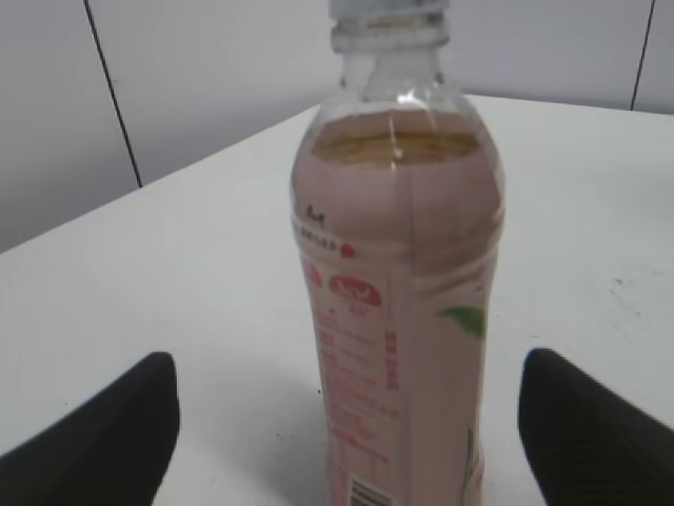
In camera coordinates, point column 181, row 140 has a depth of 57.4 centimetres.
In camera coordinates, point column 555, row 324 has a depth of 28.3 centimetres.
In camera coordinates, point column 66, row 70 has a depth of 46.9 centimetres.
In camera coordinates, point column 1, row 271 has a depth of 34.8 centimetres.
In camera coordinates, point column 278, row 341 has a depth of 28.8 centimetres.
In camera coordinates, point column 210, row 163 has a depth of 49.6 centimetres.
